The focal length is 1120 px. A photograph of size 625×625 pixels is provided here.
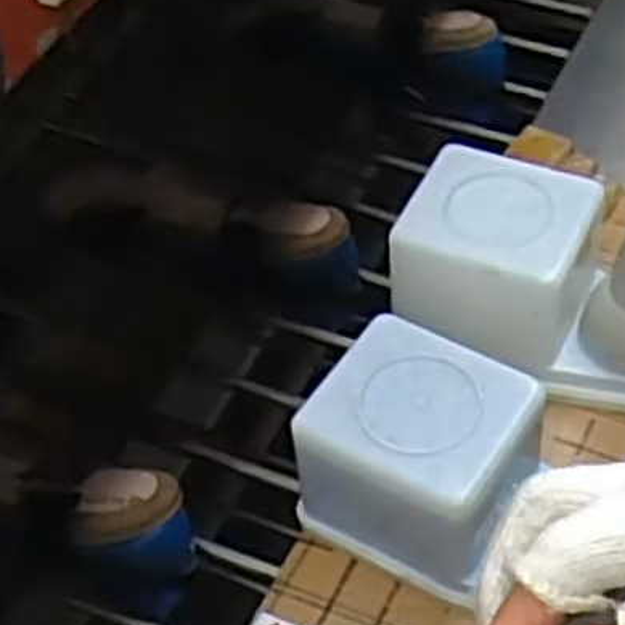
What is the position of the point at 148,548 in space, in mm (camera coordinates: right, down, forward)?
(-96, 140, 659)

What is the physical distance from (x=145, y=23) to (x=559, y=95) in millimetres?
353

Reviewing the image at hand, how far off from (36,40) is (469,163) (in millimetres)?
395

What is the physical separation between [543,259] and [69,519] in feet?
1.036

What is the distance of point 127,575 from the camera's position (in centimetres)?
66.8

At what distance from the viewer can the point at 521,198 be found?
693 millimetres

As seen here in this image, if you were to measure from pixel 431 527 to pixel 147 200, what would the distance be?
0.387 metres

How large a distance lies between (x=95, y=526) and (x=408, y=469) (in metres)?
0.205

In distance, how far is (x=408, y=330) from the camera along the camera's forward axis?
0.624 metres

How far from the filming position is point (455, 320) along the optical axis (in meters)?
0.699

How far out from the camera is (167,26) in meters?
0.997

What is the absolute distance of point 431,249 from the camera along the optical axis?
66.8 cm

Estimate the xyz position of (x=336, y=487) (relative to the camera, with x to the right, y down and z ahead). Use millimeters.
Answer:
(14, 97, 614)

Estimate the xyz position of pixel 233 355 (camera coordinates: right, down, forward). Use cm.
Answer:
(-8.0, 4.7, 117.3)

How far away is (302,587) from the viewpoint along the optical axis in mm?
634

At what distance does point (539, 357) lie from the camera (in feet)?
2.259

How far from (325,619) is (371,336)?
162mm

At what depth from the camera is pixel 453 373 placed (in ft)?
1.975
